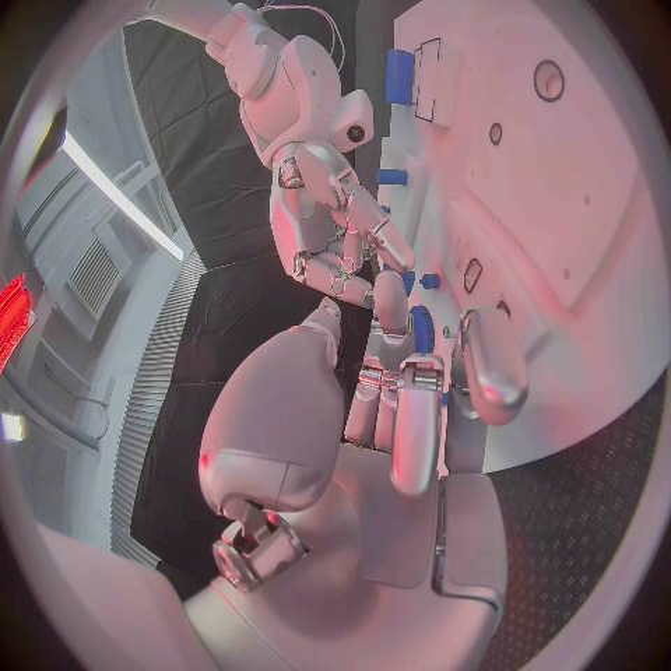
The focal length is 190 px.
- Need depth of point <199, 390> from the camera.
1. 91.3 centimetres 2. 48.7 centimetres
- 1.
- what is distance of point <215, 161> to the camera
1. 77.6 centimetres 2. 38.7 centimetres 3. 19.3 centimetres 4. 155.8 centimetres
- 1.
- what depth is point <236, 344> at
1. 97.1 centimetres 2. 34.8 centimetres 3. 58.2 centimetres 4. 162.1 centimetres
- 1.
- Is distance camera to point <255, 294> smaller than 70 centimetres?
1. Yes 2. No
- 2.
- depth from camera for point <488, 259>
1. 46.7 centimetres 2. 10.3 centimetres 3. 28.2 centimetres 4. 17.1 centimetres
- 2.
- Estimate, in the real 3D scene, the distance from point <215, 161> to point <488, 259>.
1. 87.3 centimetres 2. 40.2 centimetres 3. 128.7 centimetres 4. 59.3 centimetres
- 3.
